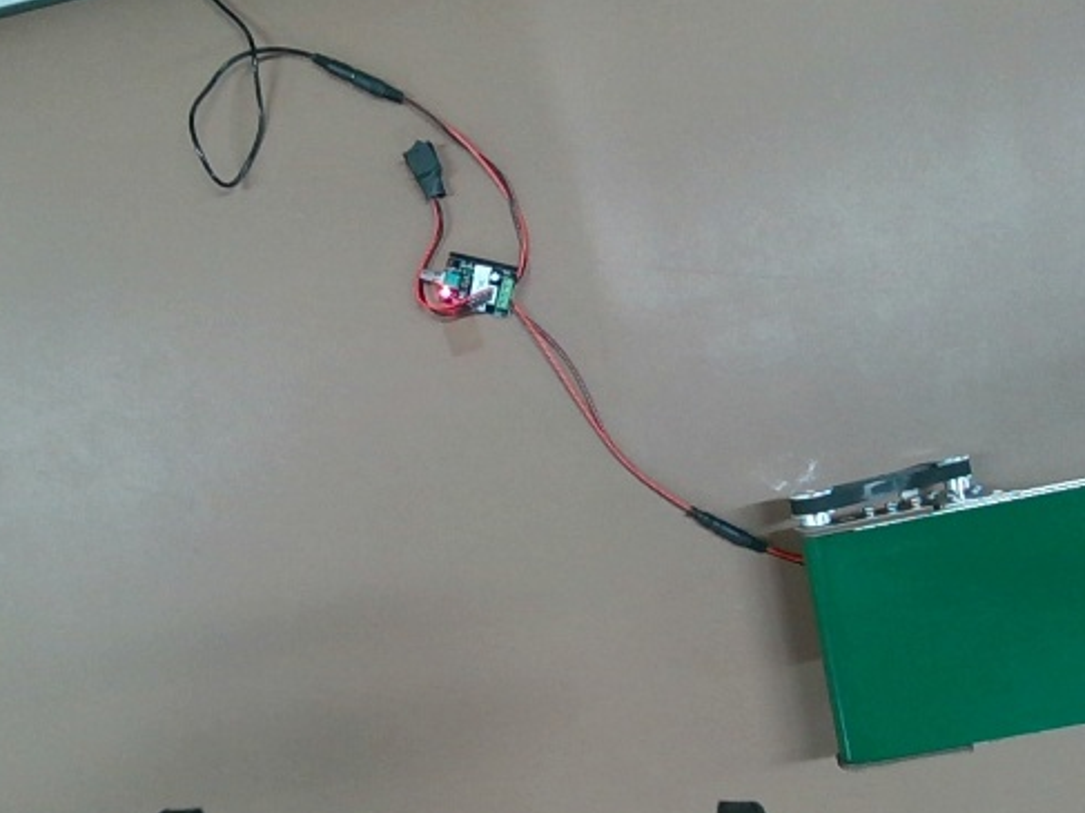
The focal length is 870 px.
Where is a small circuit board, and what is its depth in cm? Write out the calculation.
Pixel: (473, 279)
Edges: (441, 276), (513, 293)
Size in the image = sqrt((513 - 441)^2 + (293 - 276)^2) = 74 px
True size ≈ 5.1 cm
Distance from the camera = focal length * true size / size in the image = 870 * 5.1 / 74 = 60.0 cm
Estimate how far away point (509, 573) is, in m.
0.621
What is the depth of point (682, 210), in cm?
58.8
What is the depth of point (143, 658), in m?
0.645
